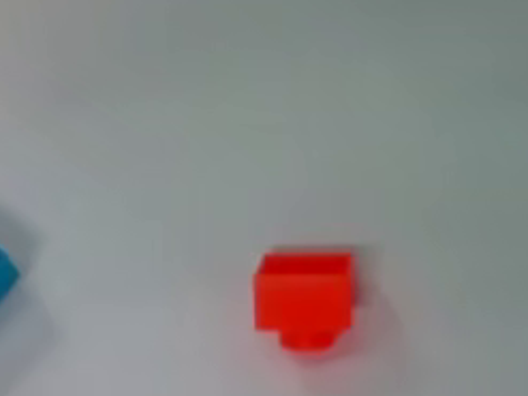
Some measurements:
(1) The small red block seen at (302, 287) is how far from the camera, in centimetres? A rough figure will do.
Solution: 21
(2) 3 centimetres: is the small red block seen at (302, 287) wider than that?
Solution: No.
